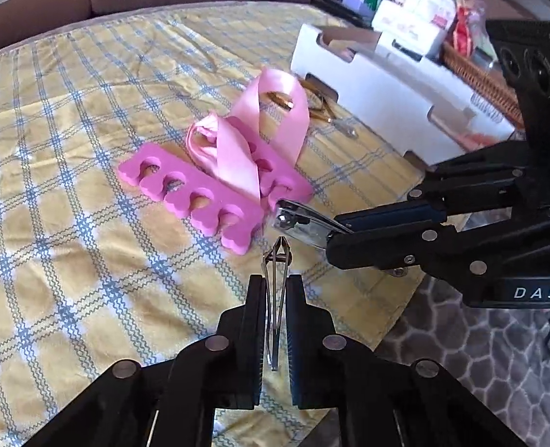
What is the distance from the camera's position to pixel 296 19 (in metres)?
0.466

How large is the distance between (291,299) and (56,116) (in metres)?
0.232

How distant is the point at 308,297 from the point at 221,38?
0.347m

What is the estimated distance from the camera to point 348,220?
0.144 meters

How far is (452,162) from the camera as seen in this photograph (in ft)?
0.505

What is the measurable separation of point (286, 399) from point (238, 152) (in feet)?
0.467

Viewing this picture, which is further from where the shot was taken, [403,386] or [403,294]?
[403,294]

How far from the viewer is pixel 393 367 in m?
0.073

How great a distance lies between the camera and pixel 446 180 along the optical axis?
0.144 metres

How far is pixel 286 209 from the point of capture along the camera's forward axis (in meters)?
0.137

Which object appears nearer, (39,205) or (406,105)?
(39,205)

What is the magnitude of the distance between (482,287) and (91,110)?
10.81 inches

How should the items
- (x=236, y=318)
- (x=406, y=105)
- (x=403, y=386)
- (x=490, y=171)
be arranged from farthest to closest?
(x=406, y=105), (x=490, y=171), (x=236, y=318), (x=403, y=386)

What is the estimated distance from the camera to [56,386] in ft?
0.311

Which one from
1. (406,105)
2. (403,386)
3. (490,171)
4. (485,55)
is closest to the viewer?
(403,386)

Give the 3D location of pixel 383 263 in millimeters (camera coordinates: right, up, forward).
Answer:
(48, -18, 126)

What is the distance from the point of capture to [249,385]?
7.1 cm

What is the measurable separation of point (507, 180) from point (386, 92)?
160 mm

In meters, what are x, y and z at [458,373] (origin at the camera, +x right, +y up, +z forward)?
(0.115, -0.096, 0.145)

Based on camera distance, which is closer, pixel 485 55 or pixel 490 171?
pixel 490 171

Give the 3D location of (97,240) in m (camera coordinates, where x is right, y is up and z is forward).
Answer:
(-0.097, -0.010, 0.145)

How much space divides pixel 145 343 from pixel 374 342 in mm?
117

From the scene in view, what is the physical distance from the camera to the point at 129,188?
6.66 inches
